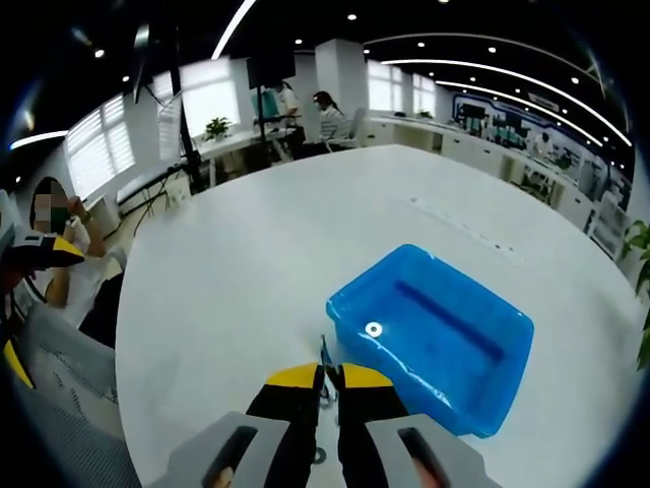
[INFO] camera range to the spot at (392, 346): 18.3 centimetres.
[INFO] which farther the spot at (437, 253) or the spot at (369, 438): The spot at (437, 253).
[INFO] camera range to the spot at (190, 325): 20.7 centimetres.
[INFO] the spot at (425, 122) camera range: 348.7 centimetres.
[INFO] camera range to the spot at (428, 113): 386.8 centimetres.
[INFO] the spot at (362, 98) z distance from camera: 321.2 centimetres.
